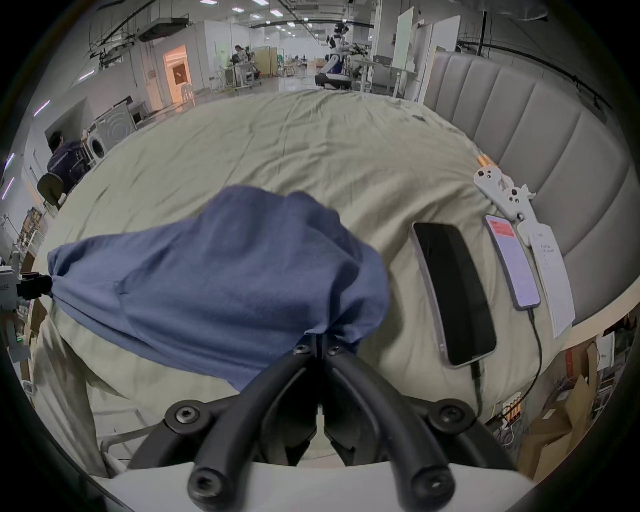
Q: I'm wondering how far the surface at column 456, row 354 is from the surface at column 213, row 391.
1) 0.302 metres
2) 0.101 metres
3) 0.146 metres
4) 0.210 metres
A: 4) 0.210 metres
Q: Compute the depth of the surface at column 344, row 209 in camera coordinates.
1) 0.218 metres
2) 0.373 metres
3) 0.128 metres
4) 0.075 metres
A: 1) 0.218 metres
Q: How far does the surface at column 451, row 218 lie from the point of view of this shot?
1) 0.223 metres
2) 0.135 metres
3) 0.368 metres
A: 1) 0.223 metres
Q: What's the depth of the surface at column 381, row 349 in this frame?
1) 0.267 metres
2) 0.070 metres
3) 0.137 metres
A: 3) 0.137 metres
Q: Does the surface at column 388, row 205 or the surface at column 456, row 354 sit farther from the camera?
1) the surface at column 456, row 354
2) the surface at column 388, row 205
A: 2) the surface at column 388, row 205
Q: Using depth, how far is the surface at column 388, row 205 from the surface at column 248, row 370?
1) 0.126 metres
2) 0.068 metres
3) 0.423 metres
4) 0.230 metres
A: 4) 0.230 metres
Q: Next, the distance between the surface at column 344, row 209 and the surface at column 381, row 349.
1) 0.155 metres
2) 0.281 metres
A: 1) 0.155 metres
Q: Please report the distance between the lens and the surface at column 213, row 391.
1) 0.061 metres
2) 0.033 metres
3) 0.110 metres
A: 3) 0.110 metres
